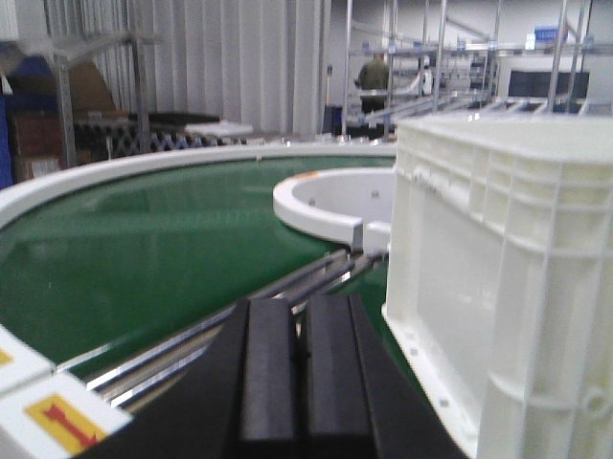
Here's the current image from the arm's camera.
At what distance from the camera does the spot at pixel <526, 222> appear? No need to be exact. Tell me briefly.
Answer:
Roughly 27 centimetres.
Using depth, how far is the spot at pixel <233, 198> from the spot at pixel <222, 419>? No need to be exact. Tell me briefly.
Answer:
Roughly 106 centimetres in a straight line.
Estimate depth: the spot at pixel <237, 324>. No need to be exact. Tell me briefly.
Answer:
About 11 centimetres from the camera.
